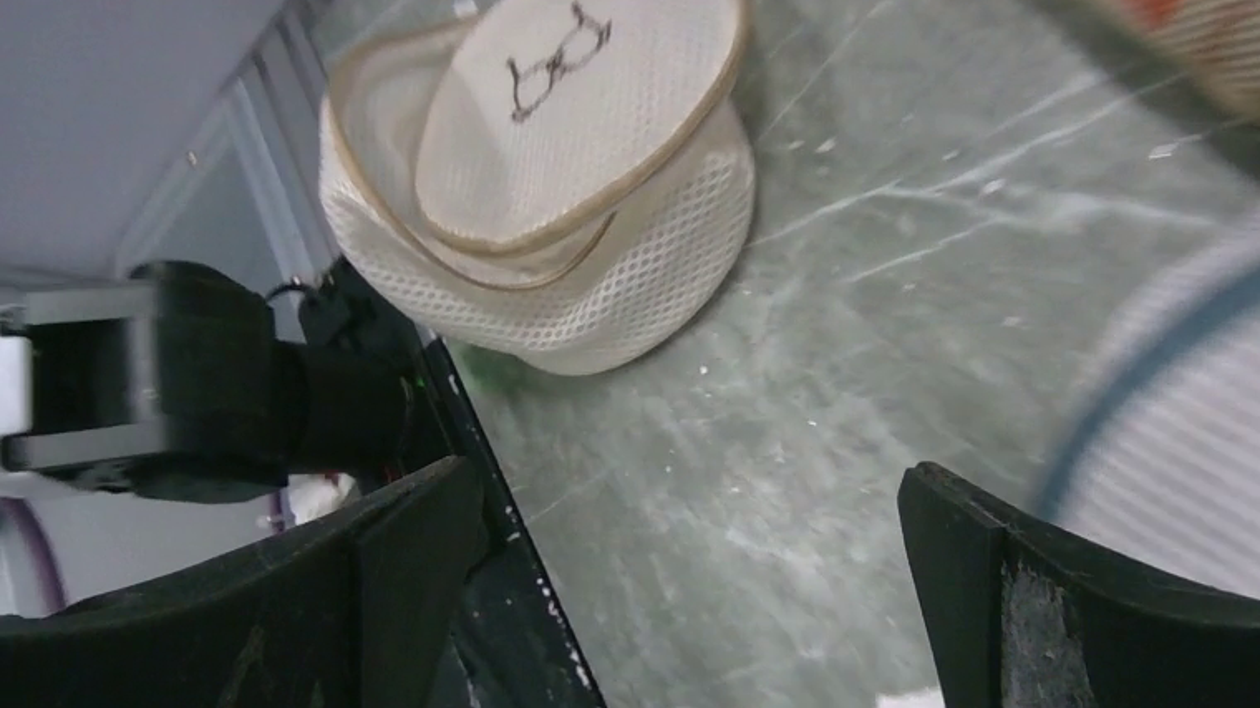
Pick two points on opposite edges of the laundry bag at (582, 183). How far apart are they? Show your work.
True span ≈ 16.0 cm
Endpoints: (320, 183), (753, 183)
Apparent span = 753 - 320 = 433 px
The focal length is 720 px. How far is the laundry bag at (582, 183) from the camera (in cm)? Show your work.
Depth = focal length × true span / apparent span = 720 × 16.0 / 433 = 26.6 cm
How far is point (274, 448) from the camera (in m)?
0.280
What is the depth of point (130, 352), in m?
0.249
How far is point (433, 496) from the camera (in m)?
0.125
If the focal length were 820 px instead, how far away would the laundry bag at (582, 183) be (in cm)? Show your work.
Depth = focal length × true span / apparent span = 820 × 16.0 / 433 = 30.3 cm
